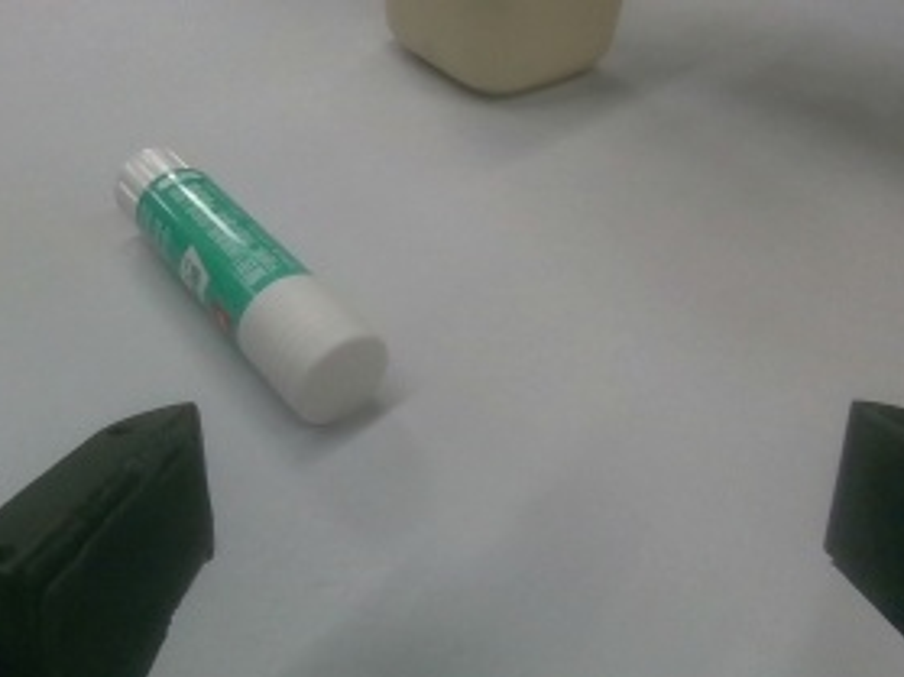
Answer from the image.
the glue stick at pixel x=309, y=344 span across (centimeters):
2.3
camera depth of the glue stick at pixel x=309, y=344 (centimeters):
15.5
